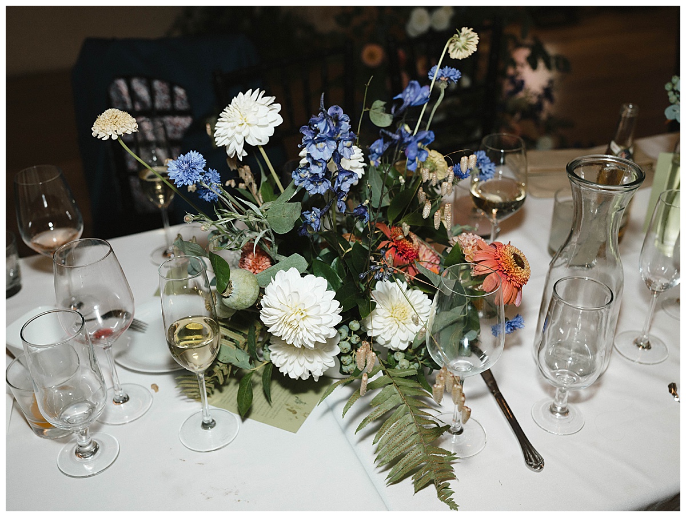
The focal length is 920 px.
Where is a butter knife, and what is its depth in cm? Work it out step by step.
Pixel: (514, 424)
Edges: (484, 372), (539, 470)
Size in the image = √((539 − 484)² + (470 − 372)²) = 112 px
True size ≈ 11.7 cm
Distance from the camera = focal length × true size / size in the image = 920 × 11.7 / 112 = 96.1 cm
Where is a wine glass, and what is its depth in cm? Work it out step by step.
Pixel: (195, 345)
Edges: (178, 256), (212, 449)
Size in the image = √((212 − 178)² + (449 − 256)²) = 196 px
True size ≈ 19.4 cm
Distance from the camera = focal length × true size / size in the image = 920 × 19.4 / 196 = 91.1 cm
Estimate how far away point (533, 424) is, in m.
0.979
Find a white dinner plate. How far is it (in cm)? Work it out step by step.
Pixel: (146, 344)
Edges: (144, 373), (147, 301)
Size in the image = √((147 − 144)² + (373 − 301)²) = 72 px
True size ≈ 8.3 cm
Distance from the camera = focal length × true size / size in the image = 920 × 8.3 / 72 = 106.1 cm
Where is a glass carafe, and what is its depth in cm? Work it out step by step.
Pixel: (595, 229)
Edges: (601, 370), (607, 154)
Size in the image = √((607 − 601)² + (370 − 154)²) = 216 px
True size ≈ 23.8 cm
Distance from the camera = focal length × true size / size in the image = 920 × 23.8 / 216 = 101.4 cm
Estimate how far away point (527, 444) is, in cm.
94.3
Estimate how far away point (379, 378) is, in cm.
95.3
